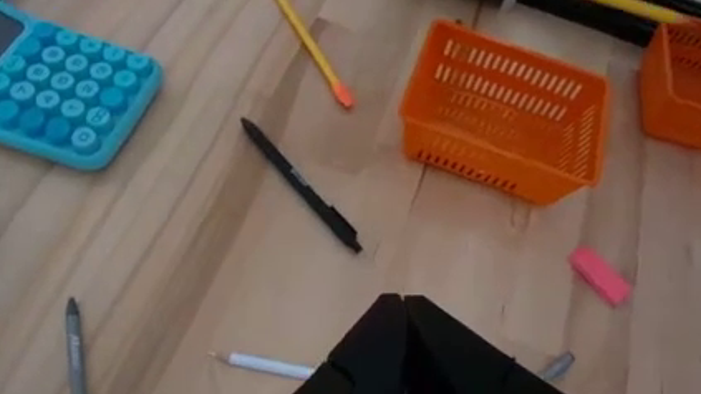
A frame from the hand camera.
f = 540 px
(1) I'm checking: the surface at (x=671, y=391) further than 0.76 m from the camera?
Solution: No.
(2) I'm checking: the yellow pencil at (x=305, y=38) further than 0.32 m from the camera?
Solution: Yes.
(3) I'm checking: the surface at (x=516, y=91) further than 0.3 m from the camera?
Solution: Yes.
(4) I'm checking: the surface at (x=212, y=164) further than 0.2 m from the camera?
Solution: Yes.
